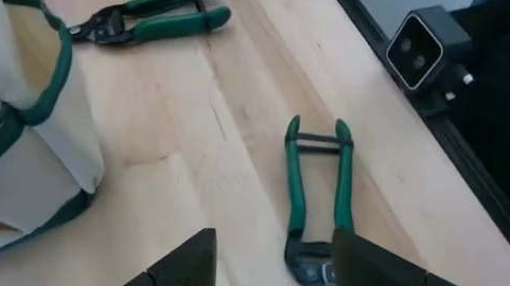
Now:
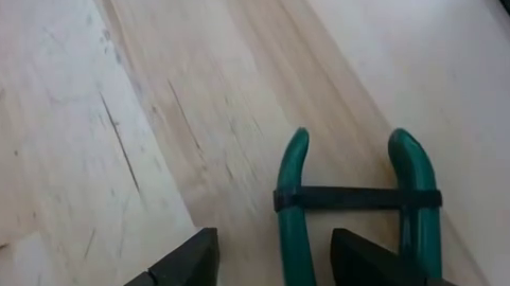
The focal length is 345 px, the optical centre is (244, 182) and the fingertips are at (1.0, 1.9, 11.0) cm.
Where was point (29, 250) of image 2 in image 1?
[175, 159]
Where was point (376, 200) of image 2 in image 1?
[325, 145]
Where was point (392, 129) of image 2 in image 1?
[335, 118]
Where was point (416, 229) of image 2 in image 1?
[343, 159]
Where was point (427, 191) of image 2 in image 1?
[348, 140]
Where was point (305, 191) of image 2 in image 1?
[298, 136]
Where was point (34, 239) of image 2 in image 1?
[178, 155]
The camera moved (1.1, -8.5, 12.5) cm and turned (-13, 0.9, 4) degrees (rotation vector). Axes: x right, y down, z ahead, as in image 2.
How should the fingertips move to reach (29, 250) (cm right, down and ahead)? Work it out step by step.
Match in image 1: (175, 159)
Lens distortion: small
Without the rotation = (175, 159) rotated by (13, -0.9, -4) degrees = (162, 83)
Parallax in y = 83 − 250 = -167 px
Pixels from centre = 83 − 182 = -99 px
Depth = (focal length × move down − pixels from centre × move ahead) ÷ parallax = (345 × (-8.5) − (-99) × 12.5) ÷ (-167) = (-2932.5 − (-1237.5)) ÷ (-167) = -1695 ÷ (-167) = 10.1 cm
Right of the camera = (x − centre x) × depth ÷ focal length = (29 − 244) × 10.1 ÷ 345 = -6.3 cm
Down from the camera = (y − centre y) × depth ÷ focal length = (250 − 182) × 10.1 ÷ 345 = 2.0 cm
Offset = (right, down, depth) − fingertips = (-6.3, 2.0, 10.1) − (1.0, 1.9, 11.0) = (-7.3, 0.1, -0.9) cm
Between the fingers? no
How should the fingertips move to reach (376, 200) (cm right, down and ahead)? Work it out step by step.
Match in image 1: (325, 145)
Lens distortion: small
Without the rotation = (325, 145) rotated by (13, -0.9, -4) degrees = (318, 57)
Parallax in y = 57 − 200 = -143 px
Pixels from centre = 57 − 182 = -125 px
Depth = (focal length × move down − pixels from centre × move ahead) ÷ parallax = (345 × (-8.5) − (-125) × 12.5) ÷ (-143) = (-2932.5 − (-1562.5)) ÷ (-143) = -1370 ÷ (-143) = 9.6 cm
Right of the camera = (x − centre x) × depth ÷ focal length = (376 − 244) × 9.6 ÷ 345 = 3.7 cm
Down from the camera = (y − centre y) × depth ÷ focal length = (200 − 182) × 9.6 ÷ 345 = 0.5 cm
Offset = (right, down, depth) − fingertips = (3.7, 0.5, 9.6) − (1.0, 1.9, 11.0) = (2.7, -1.4, -1.4) cm
Between the fingers? maybe
